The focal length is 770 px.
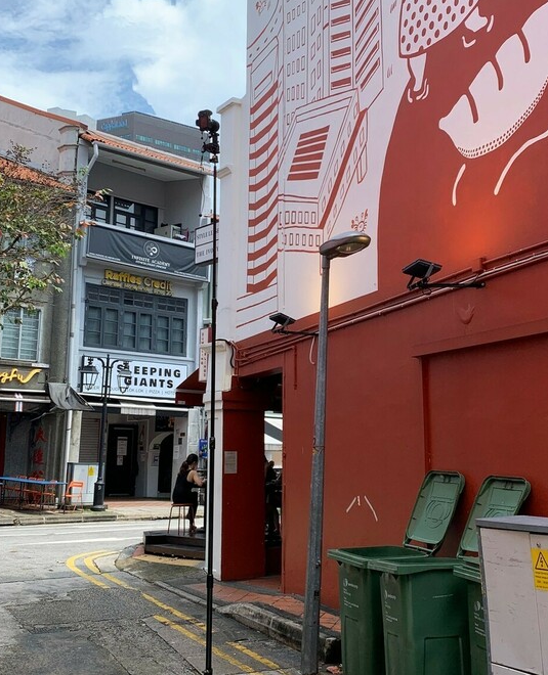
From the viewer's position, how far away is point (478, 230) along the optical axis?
7.13 m

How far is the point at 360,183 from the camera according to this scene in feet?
30.9

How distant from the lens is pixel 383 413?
843cm

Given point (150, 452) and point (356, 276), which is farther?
point (150, 452)

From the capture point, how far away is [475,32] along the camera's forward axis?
7.44m

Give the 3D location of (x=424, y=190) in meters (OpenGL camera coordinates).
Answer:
(1.58, 1.54, -8.03)

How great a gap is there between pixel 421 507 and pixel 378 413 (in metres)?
1.44

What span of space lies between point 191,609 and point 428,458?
3.78m

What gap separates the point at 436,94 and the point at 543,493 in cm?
421

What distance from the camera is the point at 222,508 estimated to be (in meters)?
11.6

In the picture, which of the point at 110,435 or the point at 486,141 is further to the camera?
the point at 110,435

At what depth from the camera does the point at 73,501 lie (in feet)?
81.1

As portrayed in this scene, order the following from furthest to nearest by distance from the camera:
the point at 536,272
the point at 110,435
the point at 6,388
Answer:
the point at 110,435, the point at 6,388, the point at 536,272

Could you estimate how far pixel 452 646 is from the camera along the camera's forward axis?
5.51 m

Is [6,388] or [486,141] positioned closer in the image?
[486,141]

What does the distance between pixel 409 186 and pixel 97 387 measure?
20442 mm

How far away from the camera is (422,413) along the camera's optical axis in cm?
769

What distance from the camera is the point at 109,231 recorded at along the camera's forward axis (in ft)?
89.8

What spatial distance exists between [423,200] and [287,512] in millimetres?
4764

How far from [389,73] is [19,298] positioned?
50.2ft

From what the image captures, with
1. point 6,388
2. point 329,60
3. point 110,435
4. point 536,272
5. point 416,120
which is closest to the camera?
point 536,272

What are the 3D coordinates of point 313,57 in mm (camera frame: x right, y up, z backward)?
(560, 3928, -10699)

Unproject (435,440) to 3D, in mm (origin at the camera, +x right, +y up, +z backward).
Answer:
(1589, -1009, -7577)
